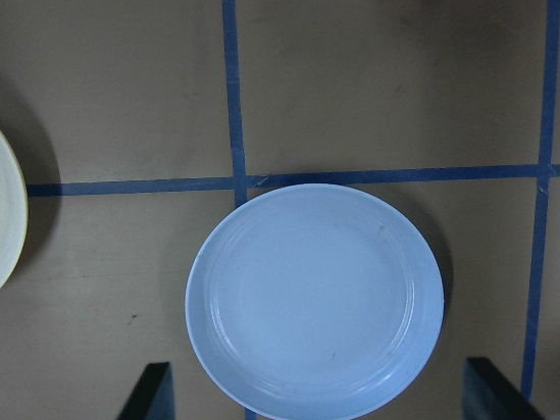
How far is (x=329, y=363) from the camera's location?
403mm

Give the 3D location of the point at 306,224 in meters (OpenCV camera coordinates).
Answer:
(0.021, 0.012, 0.376)

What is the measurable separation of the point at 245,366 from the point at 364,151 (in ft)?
0.67

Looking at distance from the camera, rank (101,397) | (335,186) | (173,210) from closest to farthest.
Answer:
(335,186) → (173,210) → (101,397)

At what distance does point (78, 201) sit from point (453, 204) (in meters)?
0.30

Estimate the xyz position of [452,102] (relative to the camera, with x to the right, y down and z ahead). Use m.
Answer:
(0.131, -0.082, 0.358)

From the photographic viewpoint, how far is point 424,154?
367 mm

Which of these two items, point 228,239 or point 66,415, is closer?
point 228,239

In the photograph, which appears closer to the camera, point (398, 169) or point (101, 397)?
point (398, 169)

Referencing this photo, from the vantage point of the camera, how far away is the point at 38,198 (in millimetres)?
378

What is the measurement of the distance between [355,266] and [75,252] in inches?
8.96

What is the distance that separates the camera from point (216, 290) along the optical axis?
0.39 metres

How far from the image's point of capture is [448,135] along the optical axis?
0.36 metres

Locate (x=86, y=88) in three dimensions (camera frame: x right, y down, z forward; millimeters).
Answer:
(-148, -93, 359)

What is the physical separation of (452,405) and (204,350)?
219 millimetres

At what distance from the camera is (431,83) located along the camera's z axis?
1.165 feet

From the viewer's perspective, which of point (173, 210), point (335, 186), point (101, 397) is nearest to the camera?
point (335, 186)

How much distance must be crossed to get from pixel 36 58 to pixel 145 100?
8.7cm

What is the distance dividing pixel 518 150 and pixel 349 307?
0.594 feet

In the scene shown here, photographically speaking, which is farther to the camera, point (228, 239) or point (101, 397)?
point (101, 397)

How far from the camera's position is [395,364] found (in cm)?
39.6

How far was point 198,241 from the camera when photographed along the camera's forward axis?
0.39 m

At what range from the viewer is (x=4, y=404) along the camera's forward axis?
419 mm
